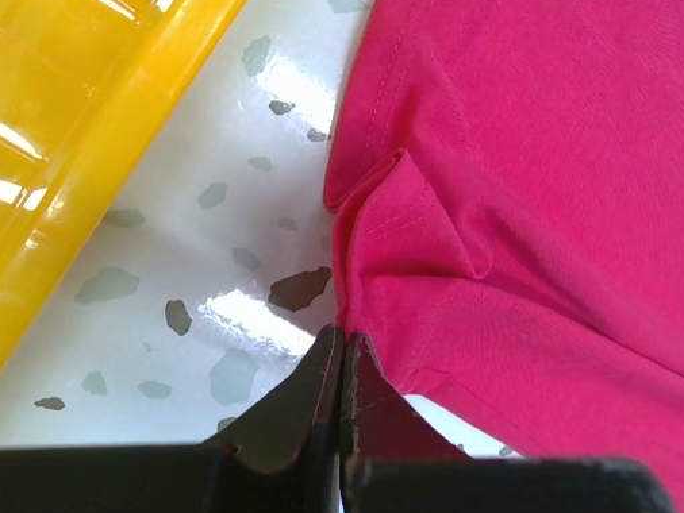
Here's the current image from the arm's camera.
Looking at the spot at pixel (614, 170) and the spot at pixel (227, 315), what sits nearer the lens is the spot at pixel (227, 315).
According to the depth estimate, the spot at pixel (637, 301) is 10.0 inches from the camera.
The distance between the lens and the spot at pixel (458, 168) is 8.0 inches.
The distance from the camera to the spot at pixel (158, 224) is 7.2 inches.
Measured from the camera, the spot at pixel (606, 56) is 8.5 inches away.
